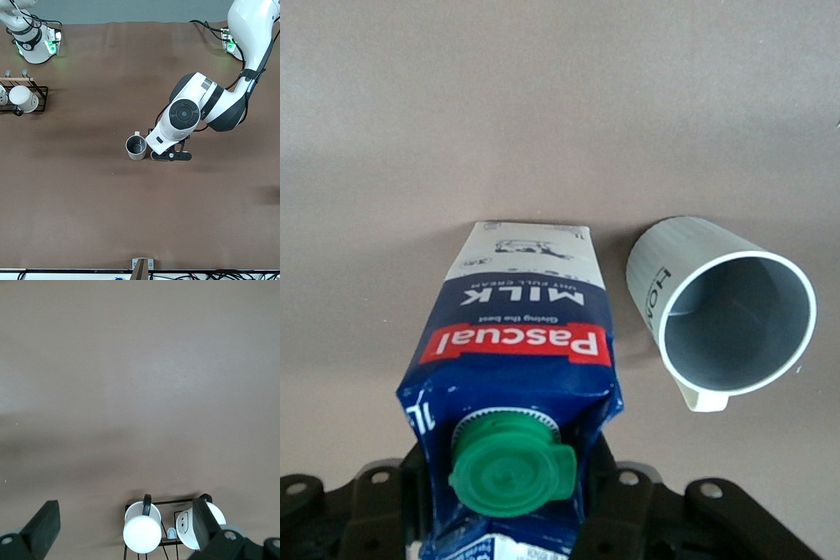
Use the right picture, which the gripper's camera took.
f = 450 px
what is the distance from camera to point <521, 170> minus the distance to the round green cap at <511, 467>
[A] 62mm [B] 104mm [C] 172mm [D] 38mm
=> [C]
How far back from the lens is point <345, 279>?
[A] 309mm [B] 183mm
=> [A]
Range to point <775, 52>?
[A] 185mm [B] 123mm [C] 279mm
=> [C]
From the camera's viewpoint, is point <664, 313> closer in than point <615, 279>?
[A] No [B] Yes
=> [B]
How far away does point <544, 432> sit from the point where this was shot?
[A] 240mm [B] 124mm [C] 465mm
=> [B]
